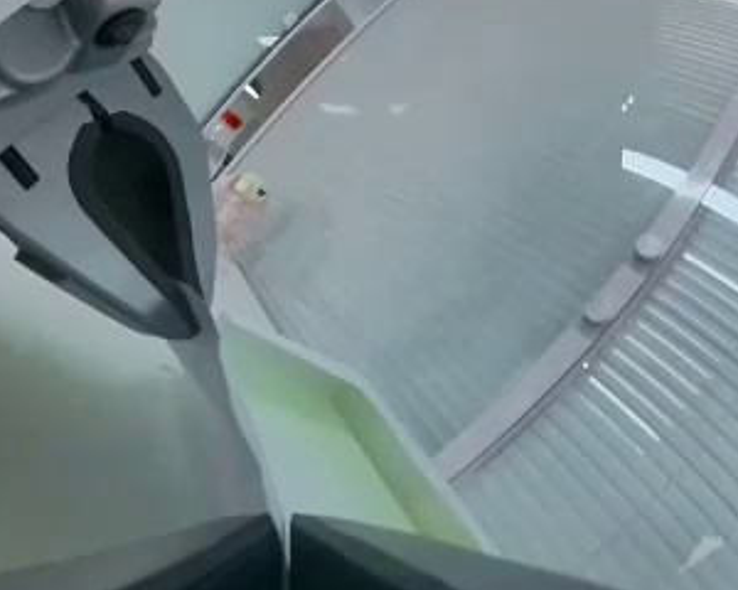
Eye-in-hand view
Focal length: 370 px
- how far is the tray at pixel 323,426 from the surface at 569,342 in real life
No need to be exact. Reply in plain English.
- The surface at 569,342 and the tray at pixel 323,426 are 28 cm apart.
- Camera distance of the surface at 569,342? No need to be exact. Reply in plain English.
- The estimated depth of the surface at 569,342 from the camera is 39 cm.
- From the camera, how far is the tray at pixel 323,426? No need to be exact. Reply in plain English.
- From the viewpoint of this photo, the tray at pixel 323,426 is 37 cm away.
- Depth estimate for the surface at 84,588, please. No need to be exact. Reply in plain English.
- From where the picture was taken, the surface at 84,588 is about 4 cm away.
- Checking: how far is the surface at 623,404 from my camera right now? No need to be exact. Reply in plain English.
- The depth of the surface at 623,404 is 36 cm.
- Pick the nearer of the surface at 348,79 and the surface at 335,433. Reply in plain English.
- Comparing the surface at 348,79 with the surface at 335,433, the nearer to the camera is the surface at 335,433.
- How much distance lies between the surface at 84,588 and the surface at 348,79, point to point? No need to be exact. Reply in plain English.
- The segment joining the surface at 84,588 and the surface at 348,79 has a length of 115 cm.
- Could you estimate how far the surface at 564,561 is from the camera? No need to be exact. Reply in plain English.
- The surface at 564,561 appears at a camera distance of 31 cm.
